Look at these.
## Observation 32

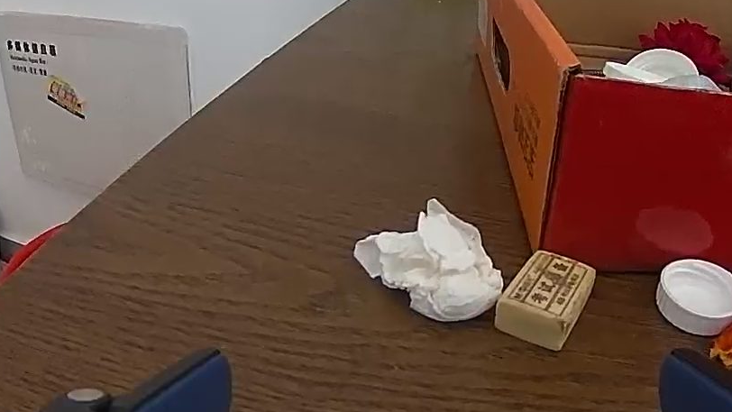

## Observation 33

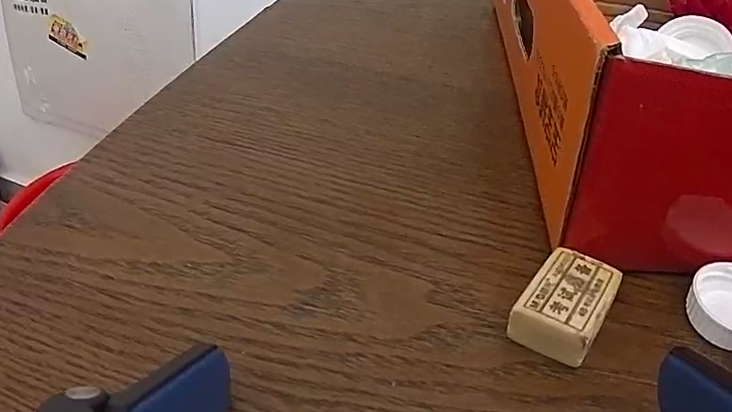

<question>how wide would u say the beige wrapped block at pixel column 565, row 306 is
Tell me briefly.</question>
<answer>I'd estimate 23 millimetres.</answer>
